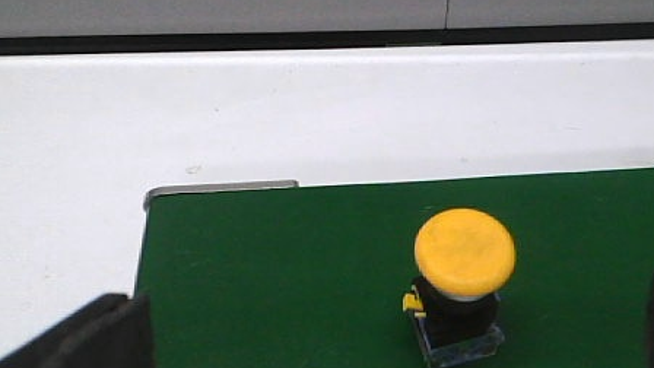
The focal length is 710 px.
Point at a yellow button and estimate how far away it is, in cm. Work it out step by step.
Pixel: (464, 250)
Edges: (415, 253), (514, 253)
Span in pixels = 514 − 415 = 99 px
True span ≈ 3.7 cm
Distance from the camera = focal length × true span ÷ span in pixels = 710 × 3.7 ÷ 99 = 26.5 cm
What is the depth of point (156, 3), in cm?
51.4
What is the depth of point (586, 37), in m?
0.57
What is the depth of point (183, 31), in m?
0.54
